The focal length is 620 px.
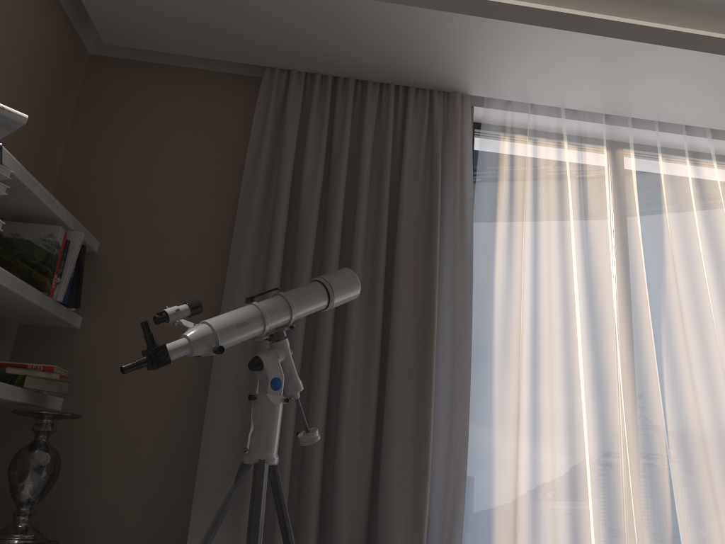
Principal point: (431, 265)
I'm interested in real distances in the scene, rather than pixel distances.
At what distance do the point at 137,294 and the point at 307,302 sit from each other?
3.38ft

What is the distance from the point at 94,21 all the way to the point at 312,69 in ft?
3.06

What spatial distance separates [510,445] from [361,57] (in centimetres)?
182

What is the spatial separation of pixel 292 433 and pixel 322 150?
123 cm

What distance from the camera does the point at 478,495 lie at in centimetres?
253

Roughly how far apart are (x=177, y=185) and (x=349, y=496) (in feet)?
5.06

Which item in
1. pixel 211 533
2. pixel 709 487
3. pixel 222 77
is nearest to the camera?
pixel 211 533

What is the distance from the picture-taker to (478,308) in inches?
109

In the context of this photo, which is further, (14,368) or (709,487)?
(709,487)

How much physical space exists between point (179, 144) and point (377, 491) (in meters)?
1.76

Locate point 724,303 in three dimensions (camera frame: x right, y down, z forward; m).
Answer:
(1.41, 0.18, 3.00)

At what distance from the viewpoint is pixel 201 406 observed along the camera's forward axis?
8.24 feet

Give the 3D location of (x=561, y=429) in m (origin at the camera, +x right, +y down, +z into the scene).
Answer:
(0.56, 0.70, 2.67)

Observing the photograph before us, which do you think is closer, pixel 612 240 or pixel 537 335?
pixel 537 335

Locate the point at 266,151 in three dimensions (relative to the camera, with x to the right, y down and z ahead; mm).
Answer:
(-733, -511, 2780)

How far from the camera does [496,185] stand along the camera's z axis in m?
2.96

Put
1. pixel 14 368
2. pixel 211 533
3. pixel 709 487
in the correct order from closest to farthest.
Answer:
pixel 211 533, pixel 14 368, pixel 709 487

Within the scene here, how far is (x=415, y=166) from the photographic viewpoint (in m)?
2.88

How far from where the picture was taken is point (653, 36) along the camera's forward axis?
8.70 ft

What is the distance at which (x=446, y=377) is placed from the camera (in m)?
2.56

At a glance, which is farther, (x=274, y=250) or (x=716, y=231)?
(x=716, y=231)

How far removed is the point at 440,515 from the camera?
2.37 m

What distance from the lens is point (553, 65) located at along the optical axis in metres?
2.81
